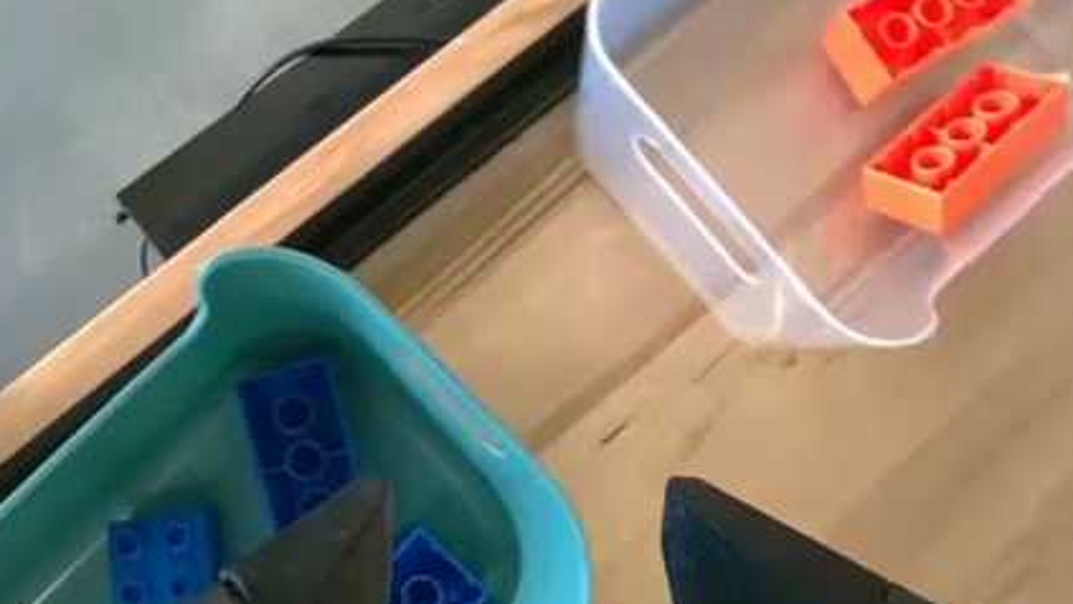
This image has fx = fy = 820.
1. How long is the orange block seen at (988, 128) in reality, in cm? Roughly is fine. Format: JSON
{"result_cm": 7}
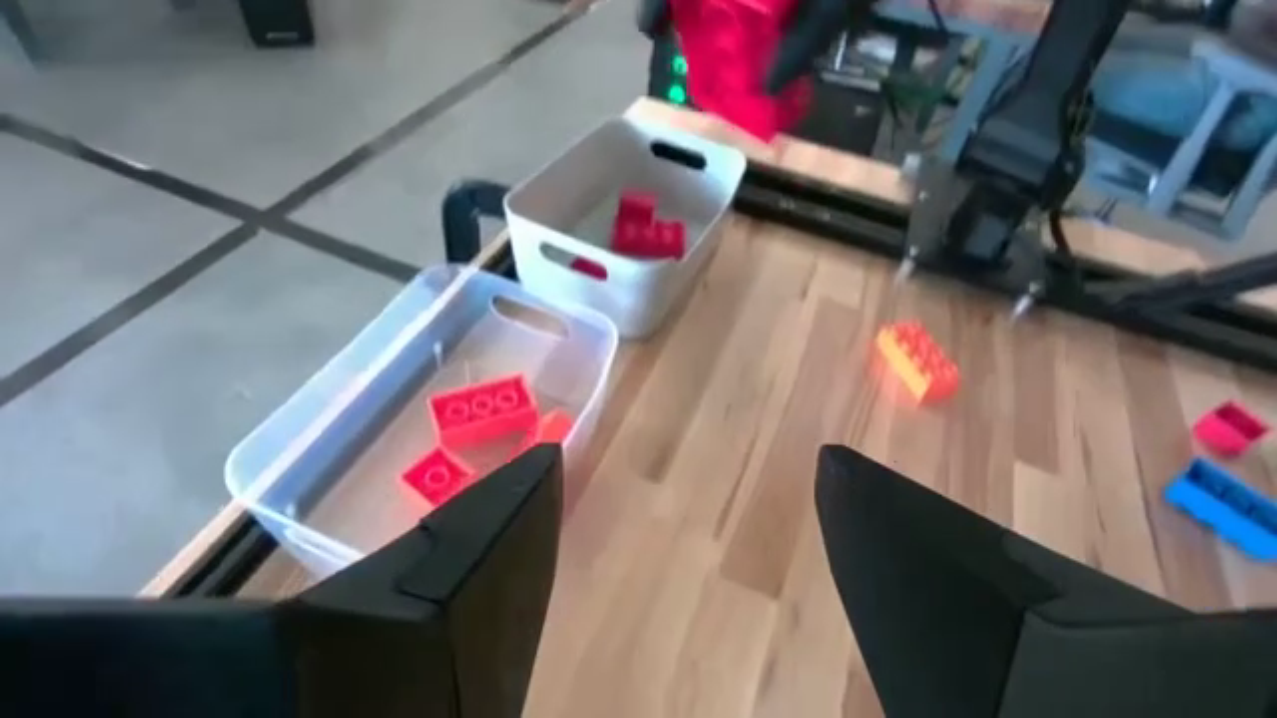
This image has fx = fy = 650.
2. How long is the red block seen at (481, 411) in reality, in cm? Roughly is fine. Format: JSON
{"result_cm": 7}
